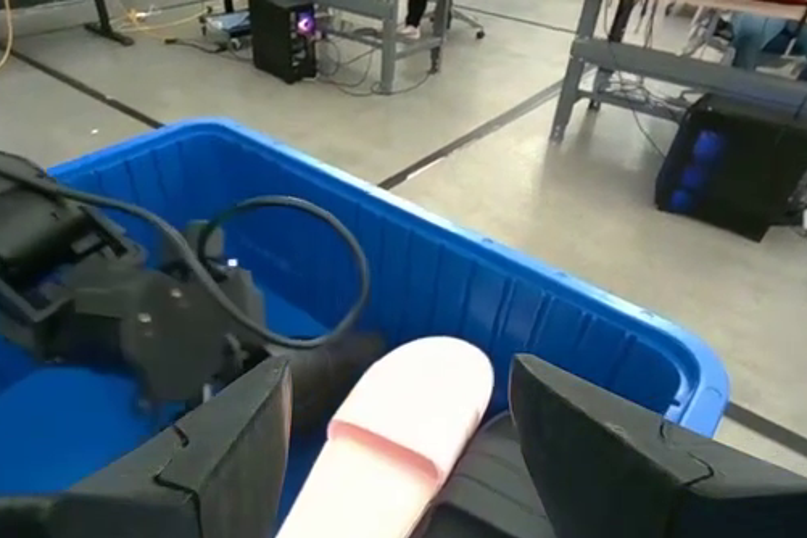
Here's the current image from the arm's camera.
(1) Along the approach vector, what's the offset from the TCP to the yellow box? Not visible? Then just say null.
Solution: null
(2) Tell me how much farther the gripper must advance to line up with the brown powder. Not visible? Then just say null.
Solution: null
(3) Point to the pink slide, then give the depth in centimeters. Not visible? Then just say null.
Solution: column 405, row 427, 38.8 cm
